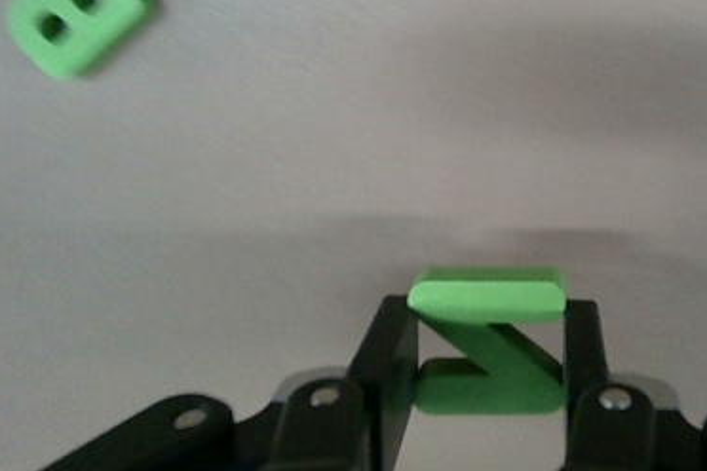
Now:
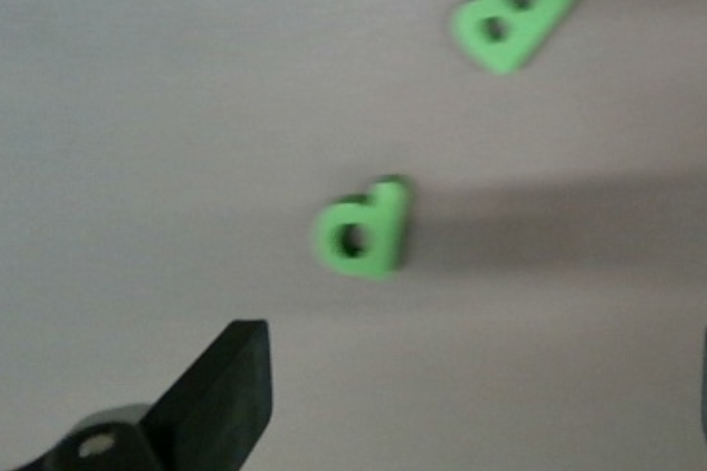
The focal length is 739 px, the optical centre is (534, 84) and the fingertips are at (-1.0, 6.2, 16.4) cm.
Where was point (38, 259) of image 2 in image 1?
out of view
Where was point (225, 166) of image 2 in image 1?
out of view
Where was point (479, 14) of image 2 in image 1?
[37, 7]
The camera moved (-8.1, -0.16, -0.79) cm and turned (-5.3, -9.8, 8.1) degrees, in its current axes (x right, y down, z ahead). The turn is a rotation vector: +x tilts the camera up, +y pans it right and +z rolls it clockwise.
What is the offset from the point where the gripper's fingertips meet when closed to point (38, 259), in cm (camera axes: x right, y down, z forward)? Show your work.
Match in image 1: out of view, so can't triangulate
Depth by eye ≈ 24.1 cm
Right of the camera ≈ -16.4 cm
Down from the camera ≈ 5.8 cm
Offset = (right, down, depth) − fingertips = (-16.4, 5.8, 24.1) − (-1.0, 6.2, 16.4) = (-15.4, -0.4, 7.7) cm
Between the fingers? no
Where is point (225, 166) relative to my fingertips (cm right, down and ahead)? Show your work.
Match in image 1: out of view, so can't triangulate
Depth by eye ≈ 23.1 cm
Right of the camera = (x − centre x) × depth ÷ focal length = (225 − 534) × 23.1 ÷ 739 = -9.7 cm
Down from the camera = (y − centre y) × depth ÷ focal length = (166 − 84) × 23.1 ÷ 739 = 2.6 cm
Offset = (right, down, depth) − fingertips = (-9.7, 2.6, 23.1) − (-1.0, 6.2, 16.4) = (-8.7, -3.6, 6.7) cm
Between the fingers? no
